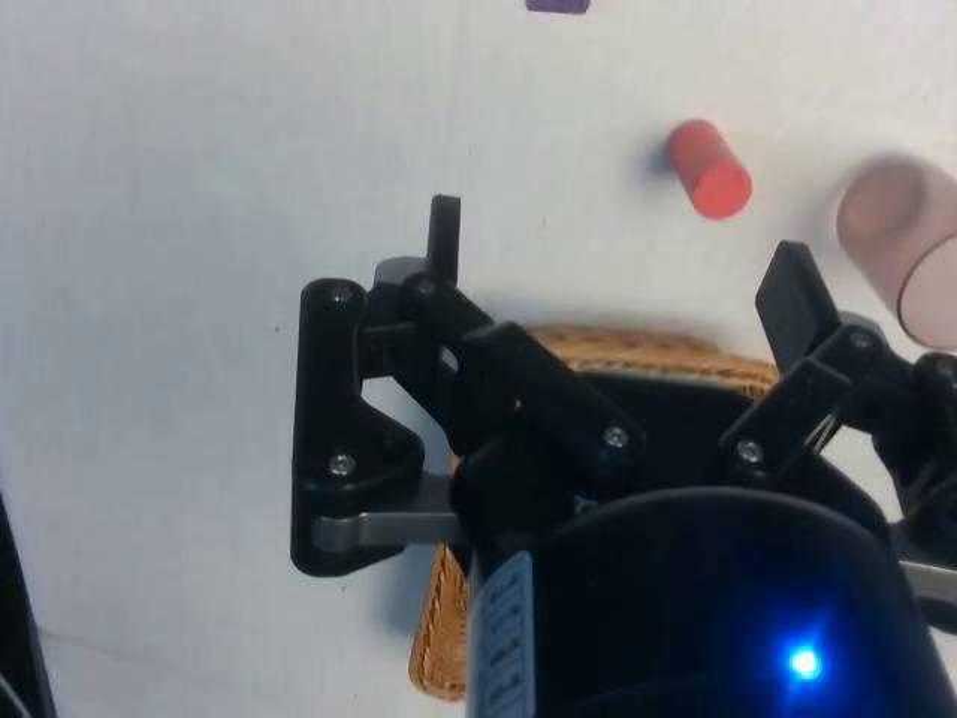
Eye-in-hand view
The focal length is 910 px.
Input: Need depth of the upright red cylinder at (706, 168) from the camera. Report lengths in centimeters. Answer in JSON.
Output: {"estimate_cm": 43.4}
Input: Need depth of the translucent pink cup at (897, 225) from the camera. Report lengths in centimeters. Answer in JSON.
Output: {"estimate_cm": 47.1}
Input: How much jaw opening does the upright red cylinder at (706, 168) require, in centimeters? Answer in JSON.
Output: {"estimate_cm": 2.7}
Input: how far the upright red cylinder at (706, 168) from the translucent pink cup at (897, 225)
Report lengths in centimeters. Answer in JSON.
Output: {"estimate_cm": 11.5}
